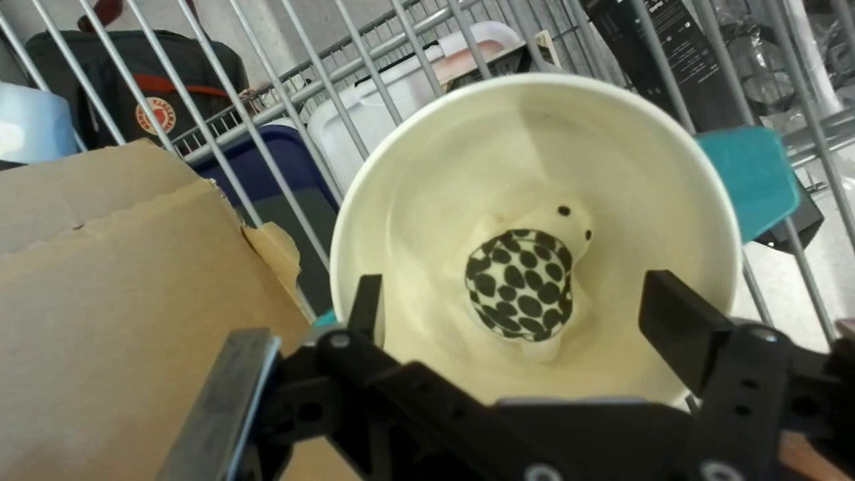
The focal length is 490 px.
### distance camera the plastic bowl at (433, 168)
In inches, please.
roughly 7.1 inches

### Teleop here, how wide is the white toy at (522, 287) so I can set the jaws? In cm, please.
roughly 4.6 centimetres

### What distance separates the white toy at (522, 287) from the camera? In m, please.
roughly 0.203 metres

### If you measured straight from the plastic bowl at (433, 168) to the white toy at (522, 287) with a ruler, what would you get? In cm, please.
roughly 6.3 centimetres

